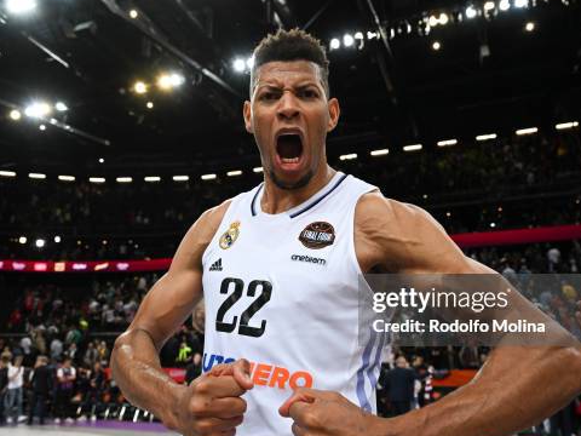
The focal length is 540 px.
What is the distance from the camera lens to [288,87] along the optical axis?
80.6 inches

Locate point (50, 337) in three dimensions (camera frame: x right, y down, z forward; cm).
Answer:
(-871, 433, 1968)

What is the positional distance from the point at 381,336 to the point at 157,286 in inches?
37.9

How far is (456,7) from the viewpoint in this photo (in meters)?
13.5

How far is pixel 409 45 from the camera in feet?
58.3

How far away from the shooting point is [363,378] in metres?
1.82

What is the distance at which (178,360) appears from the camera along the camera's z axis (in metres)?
15.5

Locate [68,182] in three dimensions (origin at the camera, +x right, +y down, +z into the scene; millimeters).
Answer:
(-11896, -1907, 29205)

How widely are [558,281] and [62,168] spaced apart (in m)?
29.0

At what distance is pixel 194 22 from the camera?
1419 cm

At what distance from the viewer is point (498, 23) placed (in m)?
16.5

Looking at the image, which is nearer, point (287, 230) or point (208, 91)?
point (287, 230)

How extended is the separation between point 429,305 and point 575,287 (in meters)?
1.04

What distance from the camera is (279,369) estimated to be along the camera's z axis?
5.69 feet

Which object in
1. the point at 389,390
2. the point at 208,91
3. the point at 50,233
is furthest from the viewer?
the point at 50,233

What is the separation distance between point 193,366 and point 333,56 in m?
10.8

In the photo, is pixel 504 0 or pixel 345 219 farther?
pixel 504 0

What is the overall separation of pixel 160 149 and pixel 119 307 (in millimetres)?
10013

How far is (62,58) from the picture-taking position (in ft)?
54.3

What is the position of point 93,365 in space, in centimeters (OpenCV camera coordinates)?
(-582, 435, 1603)

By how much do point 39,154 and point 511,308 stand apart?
2966 centimetres

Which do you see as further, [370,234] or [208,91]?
[208,91]

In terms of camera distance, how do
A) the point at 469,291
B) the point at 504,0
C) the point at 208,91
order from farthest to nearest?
the point at 208,91, the point at 504,0, the point at 469,291
